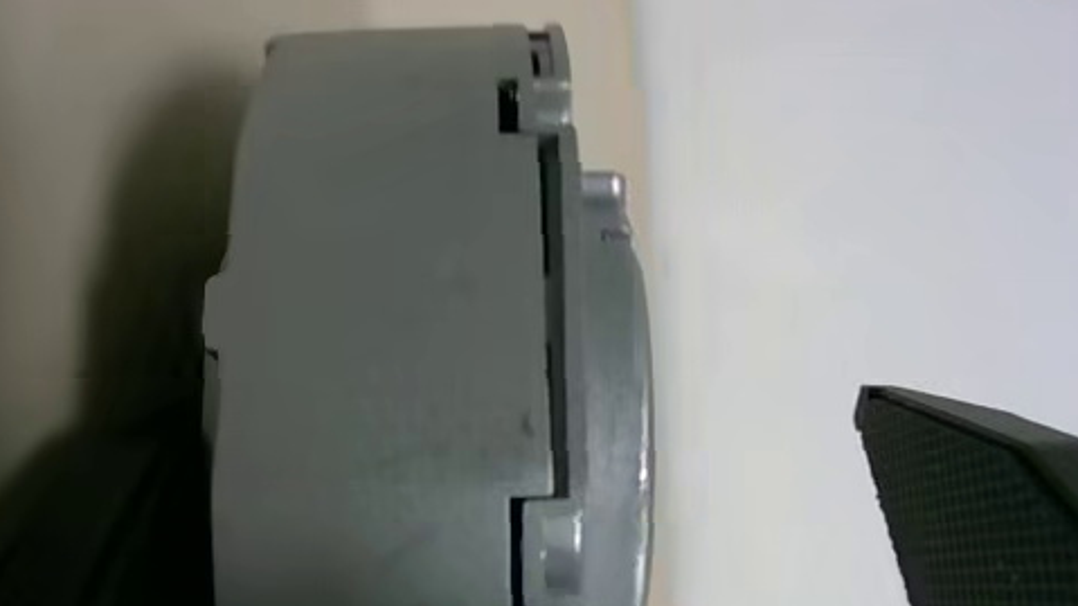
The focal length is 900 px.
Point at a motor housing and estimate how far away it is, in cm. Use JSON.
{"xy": [390, 458], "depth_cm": 6.8}
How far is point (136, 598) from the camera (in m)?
0.069
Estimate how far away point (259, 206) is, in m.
0.073
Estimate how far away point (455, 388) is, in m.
0.069
